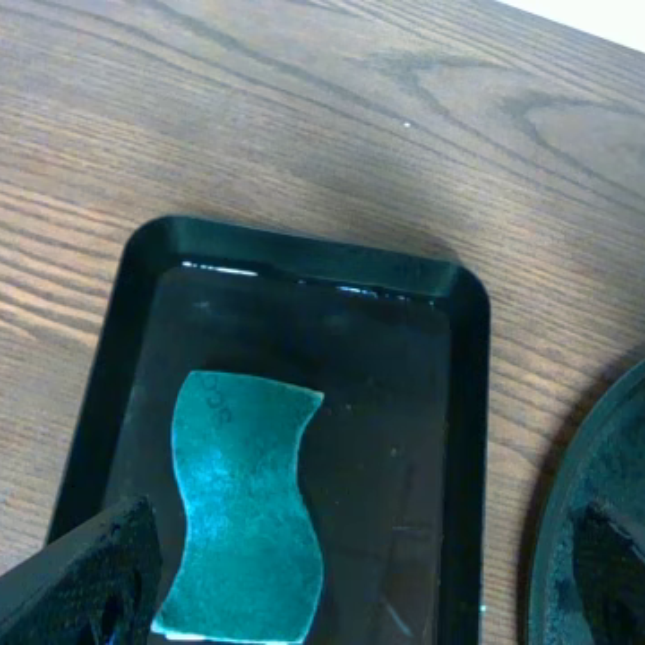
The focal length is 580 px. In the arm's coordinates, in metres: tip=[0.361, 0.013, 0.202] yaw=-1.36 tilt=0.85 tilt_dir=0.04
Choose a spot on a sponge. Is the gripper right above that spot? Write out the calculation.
Sponge: pixel (242, 599)
Where the gripper would land: (288, 543)
Offset right in the picture ≈ -0.018 m
Offset up in the picture ≈ -0.023 m
Picture right, in the arm's axes = (cos(yaw), sin(yaw)) = (cos(-1.36), sin(-1.36)) = (0.209, -0.978)
Picture up, in the arm's axes = (-sin(yaw), cos(yaw)) = (0.978, 0.209)
Move = offset right × picture right + offset up × picture up = -0.018 × (0.209, -0.978) + (-0.023) × (0.978, 0.209) = (-0.026, 0.013) m
New position = tip + move = (0.361, 0.013) + (-0.026, 0.013) = (0.335, 0.026) m
Length of the move = √((-0.026)² + 0.013²) = 0.029 m
Lined up (within 0.02 m)? 0.029 ≥ 0.02, so no
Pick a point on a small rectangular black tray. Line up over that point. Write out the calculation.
Small rectangular black tray: pixel (350, 321)
Where the gripper would land: (288, 543)
Offset right in the picture ≈ 0.030 m
Offset up in the picture ≈ 0.119 m
Picture right, in the arm's axes = (cos(yaw), sin(yaw)) = (cos(-1.36), sin(-1.36)) = (0.209, -0.978)
Picture up, in the arm's axes = (-sin(yaw), cos(yaw)) = (0.978, 0.209)
Move = offset right × picture right + offset up × picture up = 0.030 × (0.209, -0.978) + 0.119 × (0.978, 0.209) = (0.123, -0.004) m
New position = tip + move = (0.361, 0.013) + (0.123, -0.004) = (0.484, 0.009) m
Length of the move = √(0.123² + (-0.004)²) = 0.123 m
Already lined up (within 0.02 m)? 0.123 ≥ 0.02, so no
